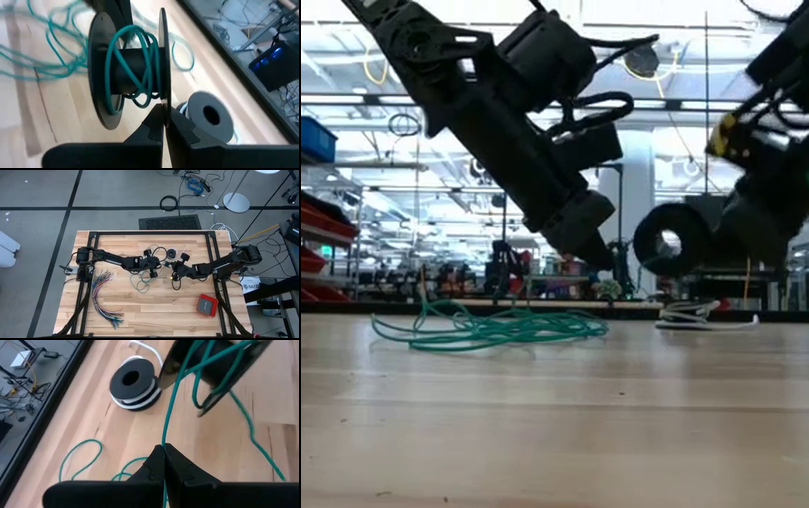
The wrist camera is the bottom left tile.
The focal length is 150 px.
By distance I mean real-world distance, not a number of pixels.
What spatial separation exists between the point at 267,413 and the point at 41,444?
1.103 ft

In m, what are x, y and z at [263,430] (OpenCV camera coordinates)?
(0.112, 0.005, 0.148)

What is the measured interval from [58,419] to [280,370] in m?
0.339

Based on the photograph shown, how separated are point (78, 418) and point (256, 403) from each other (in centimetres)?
25.7

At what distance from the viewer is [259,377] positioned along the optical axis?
6.80 inches

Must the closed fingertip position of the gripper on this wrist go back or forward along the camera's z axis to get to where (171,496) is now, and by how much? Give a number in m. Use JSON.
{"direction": "back", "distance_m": 0.029}

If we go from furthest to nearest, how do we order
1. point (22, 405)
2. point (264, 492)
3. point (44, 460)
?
point (22, 405) → point (44, 460) → point (264, 492)

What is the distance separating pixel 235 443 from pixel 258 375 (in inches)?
3.51

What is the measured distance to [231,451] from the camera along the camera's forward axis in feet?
0.497

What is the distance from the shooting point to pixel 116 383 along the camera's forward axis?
0.209 metres

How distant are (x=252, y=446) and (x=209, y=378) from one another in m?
0.096

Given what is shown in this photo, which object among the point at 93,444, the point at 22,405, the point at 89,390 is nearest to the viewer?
the point at 93,444

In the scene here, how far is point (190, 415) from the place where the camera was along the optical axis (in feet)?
0.605

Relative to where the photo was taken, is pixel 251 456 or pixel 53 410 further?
pixel 53 410

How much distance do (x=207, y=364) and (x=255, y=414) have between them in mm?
110

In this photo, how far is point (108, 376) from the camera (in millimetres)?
279

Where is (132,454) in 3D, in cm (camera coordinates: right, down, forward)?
(-2.2, 3.7, 19.1)

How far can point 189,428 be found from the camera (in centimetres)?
17.8

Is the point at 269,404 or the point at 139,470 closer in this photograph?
the point at 139,470

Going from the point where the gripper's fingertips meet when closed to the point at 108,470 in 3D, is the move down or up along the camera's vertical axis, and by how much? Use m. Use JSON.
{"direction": "down", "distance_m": 0.039}

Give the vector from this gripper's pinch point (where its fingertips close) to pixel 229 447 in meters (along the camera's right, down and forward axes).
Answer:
(0.070, 0.003, 0.044)

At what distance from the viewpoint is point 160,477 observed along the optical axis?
0.060 m

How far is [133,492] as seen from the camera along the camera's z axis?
0.034 meters

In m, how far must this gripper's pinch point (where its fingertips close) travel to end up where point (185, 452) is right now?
0.066

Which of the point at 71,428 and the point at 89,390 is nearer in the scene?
the point at 71,428

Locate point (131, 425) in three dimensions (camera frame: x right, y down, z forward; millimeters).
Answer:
(-28, 0, 212)

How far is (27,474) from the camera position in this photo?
247mm
